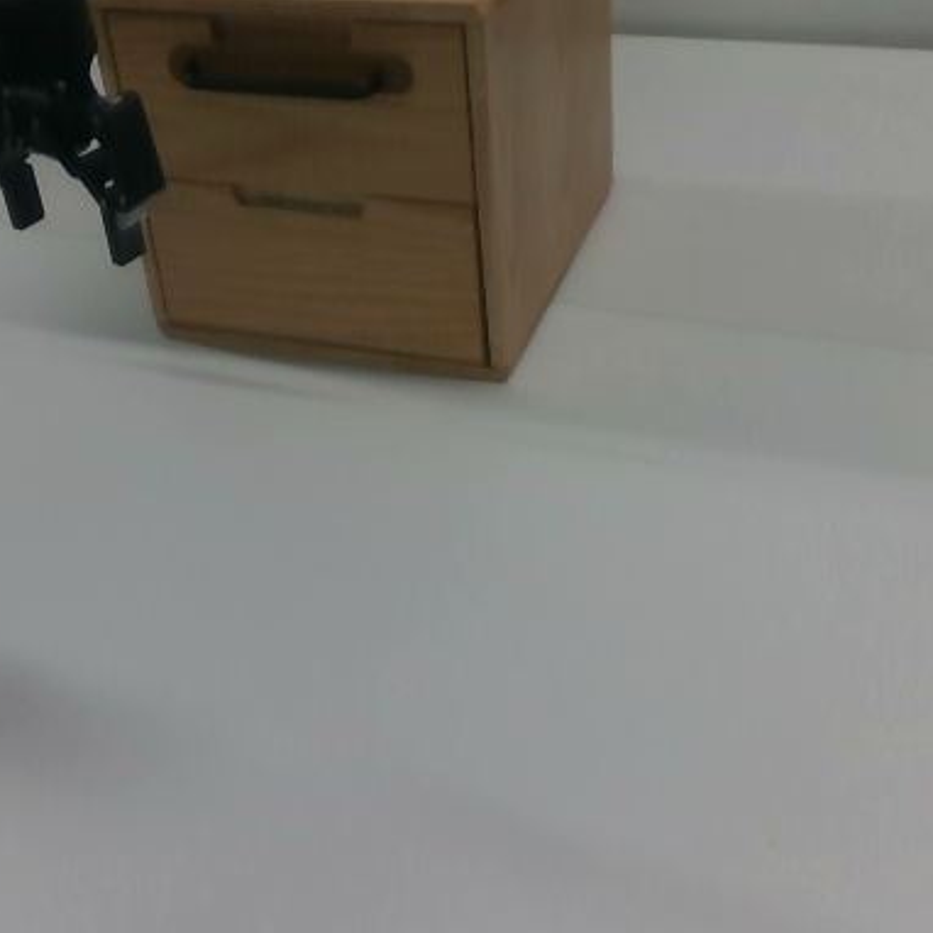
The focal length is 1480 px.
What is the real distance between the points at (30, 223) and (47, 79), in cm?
13.9
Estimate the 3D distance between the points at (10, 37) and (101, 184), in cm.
9.3
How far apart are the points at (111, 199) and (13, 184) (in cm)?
10.0
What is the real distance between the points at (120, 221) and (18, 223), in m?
0.100
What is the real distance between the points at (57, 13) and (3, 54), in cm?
3.6
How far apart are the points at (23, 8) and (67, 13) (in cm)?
2.6
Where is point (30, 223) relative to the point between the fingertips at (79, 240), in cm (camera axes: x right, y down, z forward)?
-3.4, -1.2, 2.5
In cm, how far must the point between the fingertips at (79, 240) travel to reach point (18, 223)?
4.5
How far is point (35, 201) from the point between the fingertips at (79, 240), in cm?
4.6
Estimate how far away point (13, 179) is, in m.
0.890
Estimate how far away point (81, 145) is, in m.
0.828
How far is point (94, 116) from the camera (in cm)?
78.6
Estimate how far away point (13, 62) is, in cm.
78.2
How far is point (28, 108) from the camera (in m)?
0.828
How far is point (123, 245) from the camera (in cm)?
84.3
